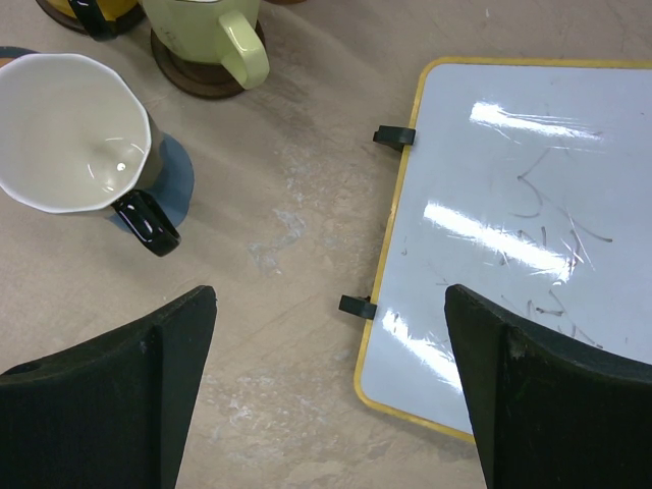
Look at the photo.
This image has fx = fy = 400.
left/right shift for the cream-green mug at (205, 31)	left 7.7 centimetres
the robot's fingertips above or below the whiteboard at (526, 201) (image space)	below
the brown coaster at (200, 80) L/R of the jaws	left
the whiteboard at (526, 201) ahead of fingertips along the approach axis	13.7 centimetres
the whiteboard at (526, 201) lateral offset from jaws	right 14.8 centimetres
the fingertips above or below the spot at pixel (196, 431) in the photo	above
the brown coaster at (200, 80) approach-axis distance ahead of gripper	22.7 centimetres
